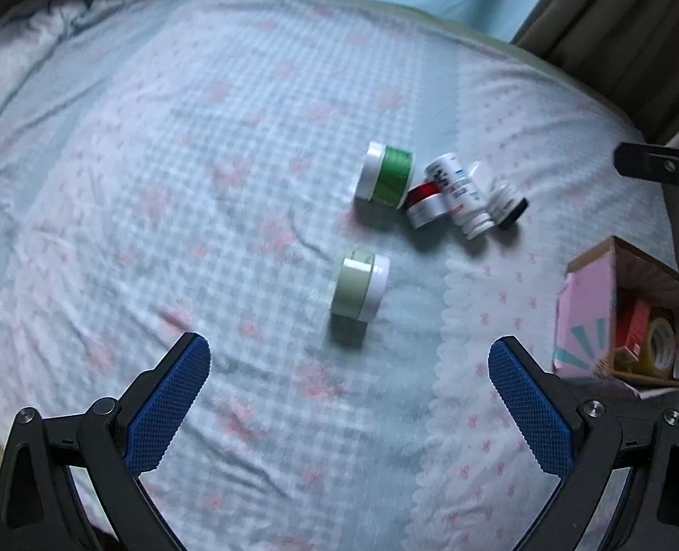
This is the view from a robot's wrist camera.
Looking through the camera, the cardboard box @ <581, 312> is about 12.9 in away.
In this image, the depth of the spot at <396, 193> is roughly 13.8 in.
Depth comparison of the spot at <359, 395> and the spot at <371, 21>: the farther is the spot at <371, 21>.
